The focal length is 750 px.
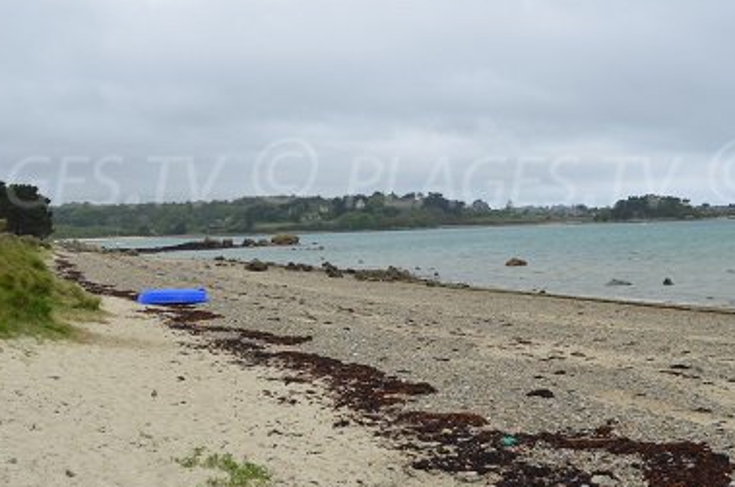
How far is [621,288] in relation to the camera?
4313 cm

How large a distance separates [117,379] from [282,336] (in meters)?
8.36

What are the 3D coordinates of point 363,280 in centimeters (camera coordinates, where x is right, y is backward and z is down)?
(-29, -5017, 247)

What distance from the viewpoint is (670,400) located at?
543 inches

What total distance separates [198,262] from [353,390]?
59101 mm

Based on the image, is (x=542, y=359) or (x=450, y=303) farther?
(x=450, y=303)

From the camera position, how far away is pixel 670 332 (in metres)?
24.1

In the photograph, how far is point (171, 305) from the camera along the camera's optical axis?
1122 inches

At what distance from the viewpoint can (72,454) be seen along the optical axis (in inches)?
331

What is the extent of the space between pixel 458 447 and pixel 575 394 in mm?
4367

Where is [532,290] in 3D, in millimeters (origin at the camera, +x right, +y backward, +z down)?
(9314, -42950, 2637)

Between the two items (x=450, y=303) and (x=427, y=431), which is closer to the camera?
(x=427, y=431)

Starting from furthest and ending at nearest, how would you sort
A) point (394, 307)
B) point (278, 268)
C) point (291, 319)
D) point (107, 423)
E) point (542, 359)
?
1. point (278, 268)
2. point (394, 307)
3. point (291, 319)
4. point (542, 359)
5. point (107, 423)

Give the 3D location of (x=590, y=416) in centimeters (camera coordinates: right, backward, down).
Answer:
(356, -1225, 276)

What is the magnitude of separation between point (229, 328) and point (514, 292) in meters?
22.5

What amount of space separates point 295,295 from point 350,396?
22778 mm

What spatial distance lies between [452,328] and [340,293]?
584 inches

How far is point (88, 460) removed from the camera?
8.31 m

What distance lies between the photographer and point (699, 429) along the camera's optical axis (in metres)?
11.5

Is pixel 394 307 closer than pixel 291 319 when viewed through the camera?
No

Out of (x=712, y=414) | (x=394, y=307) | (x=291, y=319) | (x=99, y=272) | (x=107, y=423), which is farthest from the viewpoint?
(x=99, y=272)

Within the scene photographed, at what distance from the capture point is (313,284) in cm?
4544

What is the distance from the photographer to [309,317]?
86.2ft
